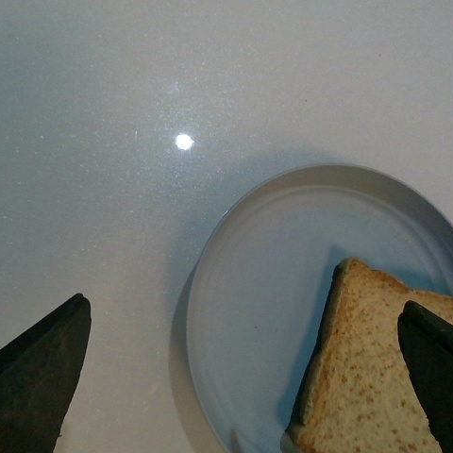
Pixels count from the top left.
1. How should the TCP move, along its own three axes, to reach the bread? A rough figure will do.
7 centimetres right; 11 centimetres down; 5 centimetres forward
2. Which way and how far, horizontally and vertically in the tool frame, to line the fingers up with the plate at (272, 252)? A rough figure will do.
3 centimetres right; 6 centimetres down
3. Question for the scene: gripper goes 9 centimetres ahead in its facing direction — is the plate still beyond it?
yes
